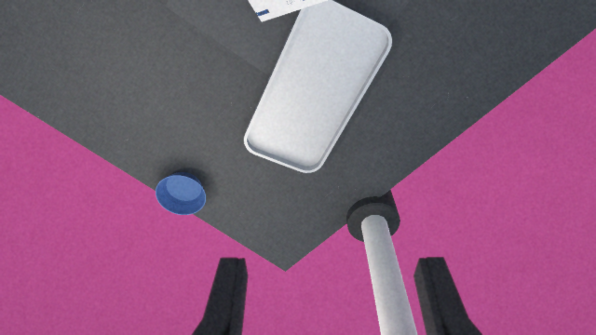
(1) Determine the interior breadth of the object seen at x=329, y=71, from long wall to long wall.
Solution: 120 mm
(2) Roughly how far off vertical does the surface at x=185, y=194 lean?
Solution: 90 deg
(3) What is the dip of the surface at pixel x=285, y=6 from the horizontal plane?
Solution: 46 deg
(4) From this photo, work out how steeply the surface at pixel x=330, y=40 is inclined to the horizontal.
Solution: 0 deg
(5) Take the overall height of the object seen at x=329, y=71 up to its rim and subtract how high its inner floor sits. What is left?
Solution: 12 mm
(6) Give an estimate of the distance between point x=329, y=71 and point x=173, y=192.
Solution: 323 mm
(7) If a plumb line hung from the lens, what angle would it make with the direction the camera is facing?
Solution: 33 deg
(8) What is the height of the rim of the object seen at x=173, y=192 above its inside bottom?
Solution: 23 mm
